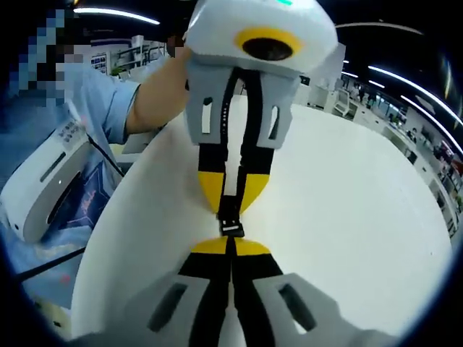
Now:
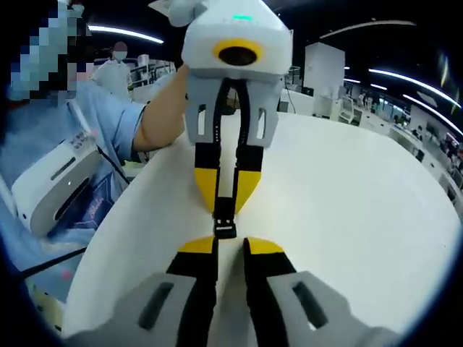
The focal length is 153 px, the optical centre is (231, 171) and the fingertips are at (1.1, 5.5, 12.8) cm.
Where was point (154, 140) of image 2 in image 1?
[147, 122]
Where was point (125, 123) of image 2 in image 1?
[117, 105]
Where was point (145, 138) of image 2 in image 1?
[137, 120]
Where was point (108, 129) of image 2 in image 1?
[99, 113]
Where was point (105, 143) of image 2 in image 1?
[95, 129]
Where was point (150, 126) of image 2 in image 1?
[143, 107]
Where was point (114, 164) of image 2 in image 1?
[106, 152]
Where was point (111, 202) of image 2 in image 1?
[104, 194]
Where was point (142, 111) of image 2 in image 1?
[136, 91]
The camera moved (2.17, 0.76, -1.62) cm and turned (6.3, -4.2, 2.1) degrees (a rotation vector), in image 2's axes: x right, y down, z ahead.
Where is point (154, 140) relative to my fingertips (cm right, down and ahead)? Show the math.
In image 1: (147, 122)
Lens distortion: too large to triangulate
Estimated depth ≈ 24.5 cm
Right of the camera ≈ -13.7 cm
Down from the camera ≈ -5.6 cm
From the fingertips = (right, down, depth) - fingertips = (-13.7, -5.6, 24.5) - (1.1, 5.5, 12.8) = (-14.8, -11.1, 11.7) cm
Would closing now pinch that exact spot? no
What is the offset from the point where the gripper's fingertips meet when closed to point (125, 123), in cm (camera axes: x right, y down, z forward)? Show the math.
In image 1: (117, 105)
Lens distortion: too large to triangulate
Estimated depth ≈ 21.5 cm
Right of the camera ≈ -18.8 cm
Down from the camera ≈ -8.5 cm
From the fingertips = (right, down, depth) - fingertips = (-18.8, -8.5, 21.5) - (1.1, 5.5, 12.8) = (-19.9, -14.0, 8.7) cm
Would closing now pinch that exact spot? no
